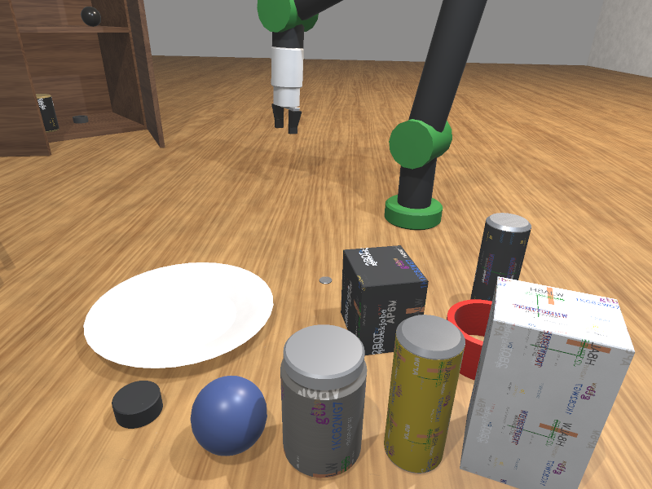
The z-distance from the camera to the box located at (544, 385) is 0.32 meters.
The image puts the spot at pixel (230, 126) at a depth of 1.61 meters.
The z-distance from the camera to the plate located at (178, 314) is 0.58 meters.
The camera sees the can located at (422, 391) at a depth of 0.34 meters.
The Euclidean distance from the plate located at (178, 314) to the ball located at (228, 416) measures 0.24 meters.
